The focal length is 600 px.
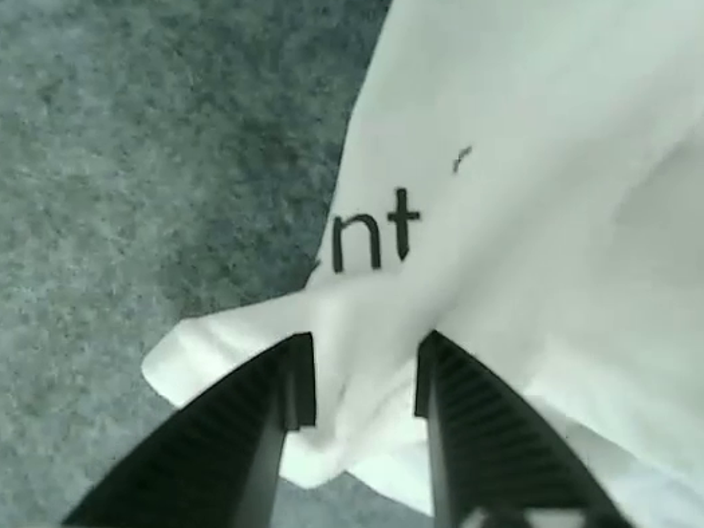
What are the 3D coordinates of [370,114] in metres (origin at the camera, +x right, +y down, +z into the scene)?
(0.004, -0.034, 0.138)

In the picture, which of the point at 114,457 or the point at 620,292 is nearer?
the point at 620,292

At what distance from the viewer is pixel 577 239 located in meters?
0.14

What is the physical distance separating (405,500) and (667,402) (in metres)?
0.07

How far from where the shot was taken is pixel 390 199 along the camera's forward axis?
137 mm

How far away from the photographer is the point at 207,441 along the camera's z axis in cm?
9.6

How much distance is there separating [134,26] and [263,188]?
46 millimetres

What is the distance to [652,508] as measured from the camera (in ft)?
0.51

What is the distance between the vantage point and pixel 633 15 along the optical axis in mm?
119

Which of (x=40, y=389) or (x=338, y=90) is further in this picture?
(x=40, y=389)

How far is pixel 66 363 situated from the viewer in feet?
0.55

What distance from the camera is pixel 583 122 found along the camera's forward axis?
12.5cm

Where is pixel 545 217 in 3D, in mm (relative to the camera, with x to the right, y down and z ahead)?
(42, -10, 132)

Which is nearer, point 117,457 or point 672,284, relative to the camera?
point 672,284

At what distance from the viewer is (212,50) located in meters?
0.14

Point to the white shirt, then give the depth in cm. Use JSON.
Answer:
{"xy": [567, 165], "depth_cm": 12.8}

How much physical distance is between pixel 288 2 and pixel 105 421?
0.408 ft

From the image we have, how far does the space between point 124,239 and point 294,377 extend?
0.210 ft
